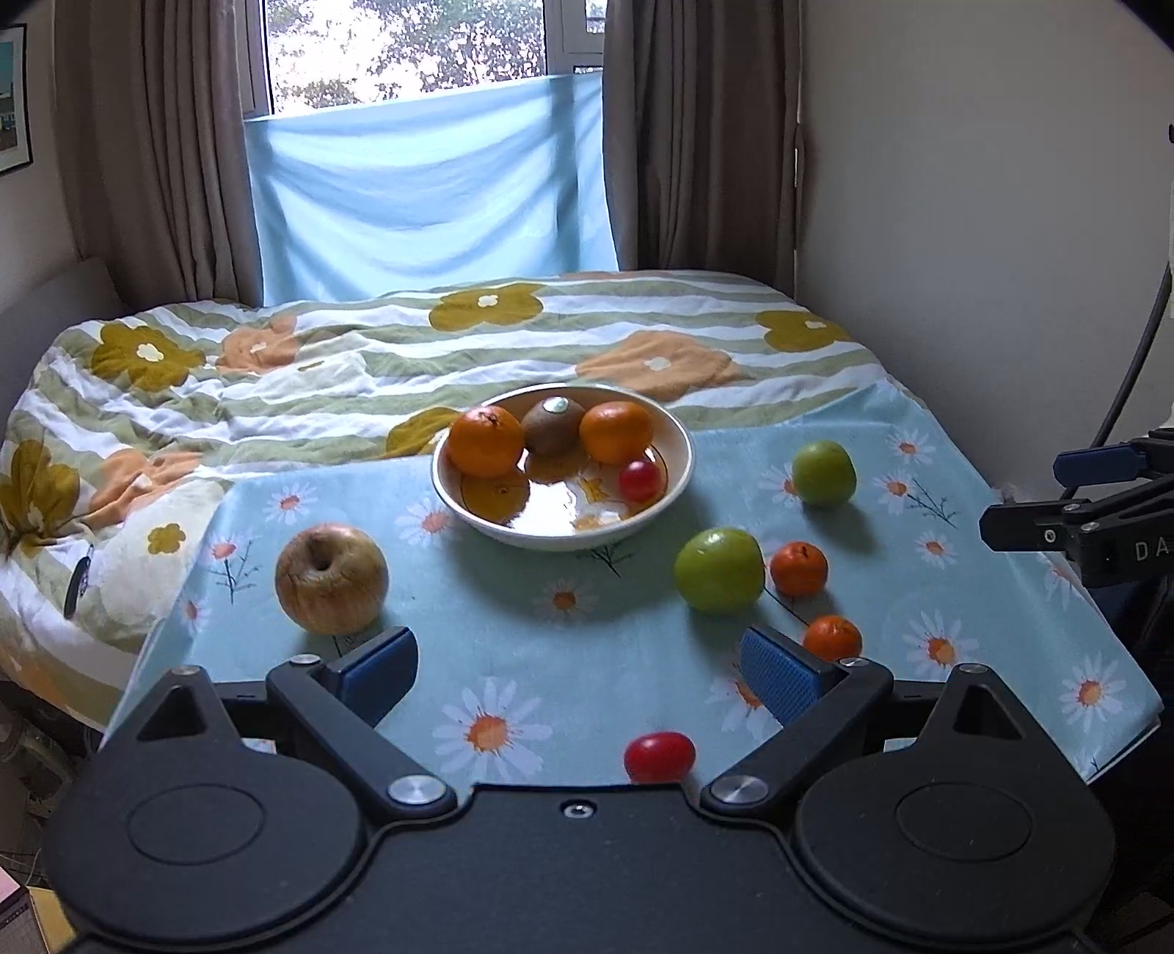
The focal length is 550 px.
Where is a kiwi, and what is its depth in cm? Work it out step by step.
Pixel: (552, 422)
Edge pixels: (522, 418), (577, 432)
Size in pixels = √((577 - 522)² + (432 - 418)²) = 57 px
Physical size ≈ 4.6 cm
Depth = focal length × physical size / size in pixels = 550 × 4.6 / 57 = 44.4 cm
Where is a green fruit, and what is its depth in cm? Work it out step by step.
Pixel: (719, 571)
Edge pixels: (674, 570), (764, 570)
Size in pixels = 764 - 674 = 90 px
Physical size ≈ 5.4 cm
Depth = focal length × physical size / size in pixels = 550 × 5.4 / 90 = 33.0 cm
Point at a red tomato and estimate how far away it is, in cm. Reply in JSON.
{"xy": [658, 756], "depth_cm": 23.9}
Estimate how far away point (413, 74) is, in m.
1.181
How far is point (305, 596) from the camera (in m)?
0.287
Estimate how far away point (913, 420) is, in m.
0.478
